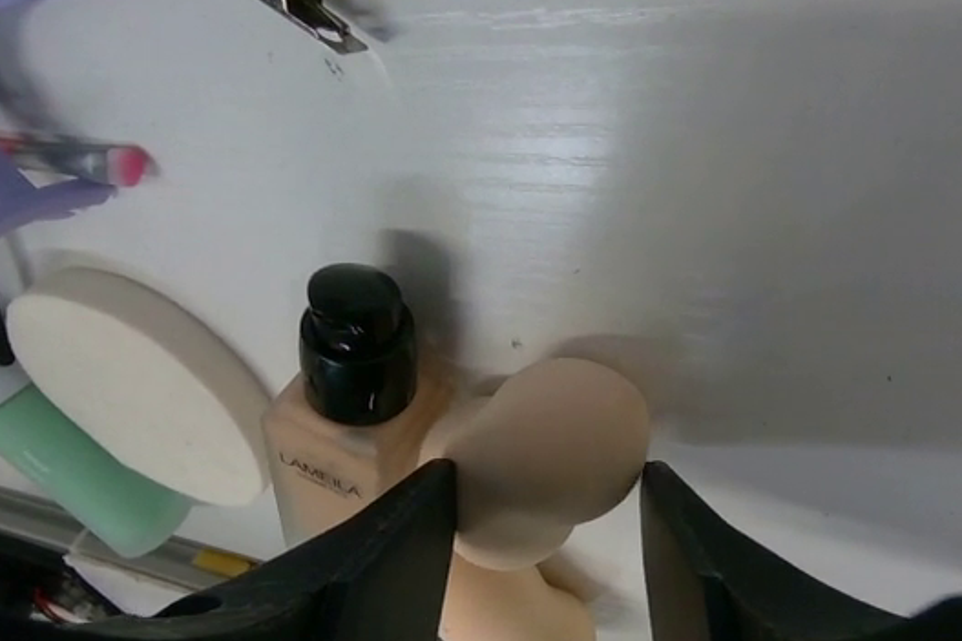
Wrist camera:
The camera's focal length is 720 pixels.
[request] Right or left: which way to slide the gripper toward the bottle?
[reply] Left
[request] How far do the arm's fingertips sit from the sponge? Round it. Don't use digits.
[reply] Two centimetres
